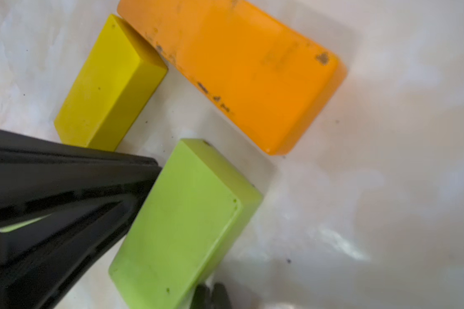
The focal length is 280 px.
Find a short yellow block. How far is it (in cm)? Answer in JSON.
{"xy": [122, 71], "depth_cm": 10.9}
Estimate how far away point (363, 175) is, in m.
0.075
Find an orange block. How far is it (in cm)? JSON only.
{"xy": [269, 77], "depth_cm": 7.5}
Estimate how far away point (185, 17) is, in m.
0.093
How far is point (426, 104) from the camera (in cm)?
6.8
